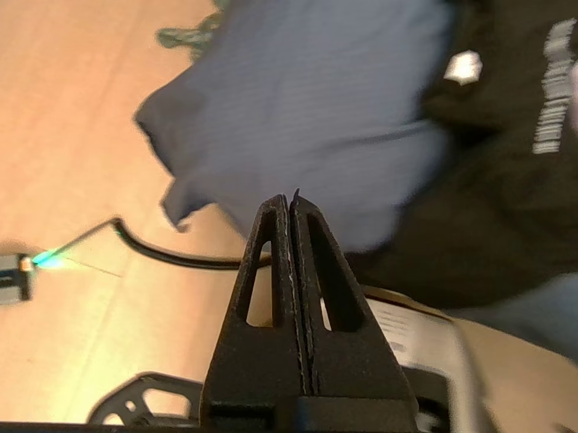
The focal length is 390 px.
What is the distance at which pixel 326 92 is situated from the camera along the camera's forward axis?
0.38 m

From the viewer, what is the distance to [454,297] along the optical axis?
0.49 metres

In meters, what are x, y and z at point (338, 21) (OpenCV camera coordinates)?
(0.046, -0.188, 0.384)

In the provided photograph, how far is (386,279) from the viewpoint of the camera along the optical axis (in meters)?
0.52

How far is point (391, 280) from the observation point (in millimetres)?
514

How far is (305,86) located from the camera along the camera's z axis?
0.38 m

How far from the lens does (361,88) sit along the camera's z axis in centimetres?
38.5

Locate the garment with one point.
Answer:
(506, 198)

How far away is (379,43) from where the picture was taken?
0.39 m

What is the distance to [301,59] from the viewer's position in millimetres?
378
